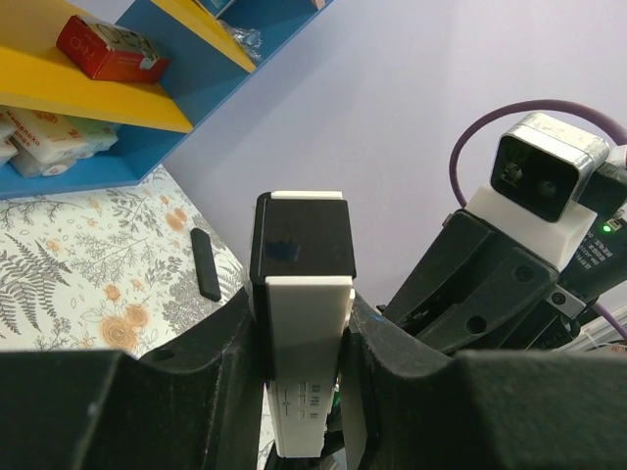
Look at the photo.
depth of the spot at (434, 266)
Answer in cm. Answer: About 19.9 cm.
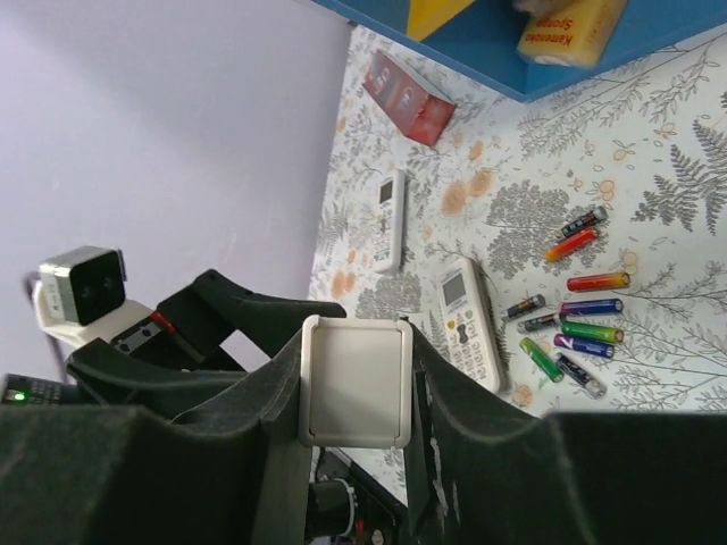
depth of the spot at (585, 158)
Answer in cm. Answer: About 35.0 cm.
